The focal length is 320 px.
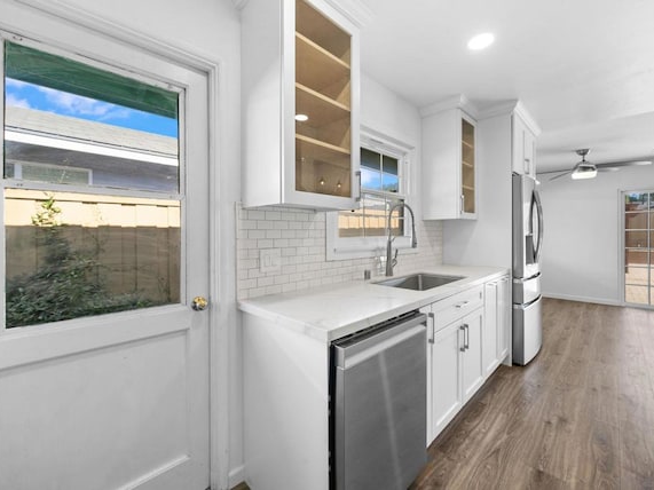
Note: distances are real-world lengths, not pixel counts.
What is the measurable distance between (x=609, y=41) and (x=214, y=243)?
2.73 m

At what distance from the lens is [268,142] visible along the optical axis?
150 centimetres

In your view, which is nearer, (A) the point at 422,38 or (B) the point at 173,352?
(B) the point at 173,352

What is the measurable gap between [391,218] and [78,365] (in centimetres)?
219

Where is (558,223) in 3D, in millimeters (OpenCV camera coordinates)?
(4434, -401, 6033)

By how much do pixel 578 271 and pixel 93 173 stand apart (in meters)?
7.26

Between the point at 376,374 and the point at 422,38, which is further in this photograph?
the point at 422,38

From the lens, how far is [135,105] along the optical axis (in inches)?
55.1

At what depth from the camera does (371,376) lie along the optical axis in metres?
1.29

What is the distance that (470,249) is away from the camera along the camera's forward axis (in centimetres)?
335

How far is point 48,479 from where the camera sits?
119cm

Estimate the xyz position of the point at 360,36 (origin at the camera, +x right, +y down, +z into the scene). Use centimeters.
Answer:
(21, -129, 197)

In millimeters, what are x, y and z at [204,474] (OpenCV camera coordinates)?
(-602, 1132, 1583)

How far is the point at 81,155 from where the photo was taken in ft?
4.12

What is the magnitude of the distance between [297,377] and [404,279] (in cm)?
153

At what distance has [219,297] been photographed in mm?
1594

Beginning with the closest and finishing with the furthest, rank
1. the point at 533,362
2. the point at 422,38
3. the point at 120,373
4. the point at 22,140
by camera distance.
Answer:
the point at 22,140 → the point at 120,373 → the point at 422,38 → the point at 533,362

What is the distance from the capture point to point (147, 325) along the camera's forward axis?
1408mm

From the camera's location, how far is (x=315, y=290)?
1994 mm

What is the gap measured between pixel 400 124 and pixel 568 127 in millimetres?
2349

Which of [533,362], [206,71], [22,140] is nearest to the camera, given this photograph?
[22,140]

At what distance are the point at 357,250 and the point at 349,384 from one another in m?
1.34

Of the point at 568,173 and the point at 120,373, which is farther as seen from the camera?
the point at 568,173
